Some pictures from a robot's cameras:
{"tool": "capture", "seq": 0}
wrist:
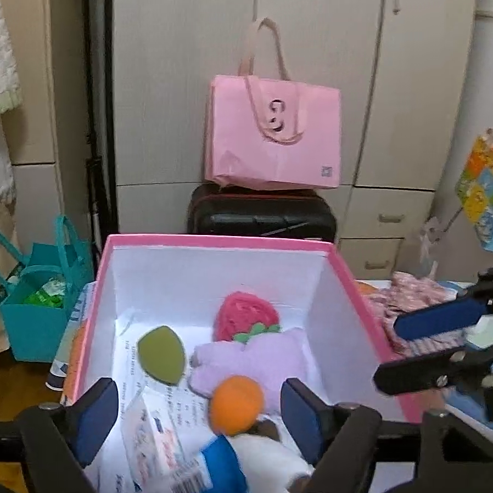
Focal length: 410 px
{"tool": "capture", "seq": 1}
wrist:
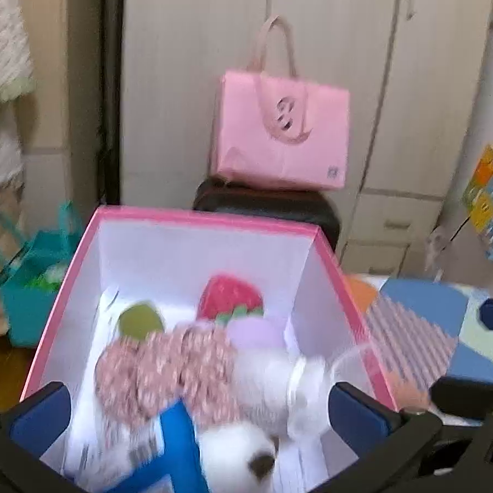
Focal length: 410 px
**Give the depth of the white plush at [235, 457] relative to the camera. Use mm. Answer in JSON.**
{"answer_mm": 215}

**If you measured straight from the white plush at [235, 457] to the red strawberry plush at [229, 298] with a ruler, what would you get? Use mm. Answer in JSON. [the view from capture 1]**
{"answer_mm": 178}

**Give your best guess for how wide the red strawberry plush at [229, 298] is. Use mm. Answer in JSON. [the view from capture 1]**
{"answer_mm": 39}

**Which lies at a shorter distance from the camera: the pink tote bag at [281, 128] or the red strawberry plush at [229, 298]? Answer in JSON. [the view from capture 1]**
{"answer": "red strawberry plush"}

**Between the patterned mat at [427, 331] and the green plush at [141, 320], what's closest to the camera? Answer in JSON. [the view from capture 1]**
{"answer": "green plush"}

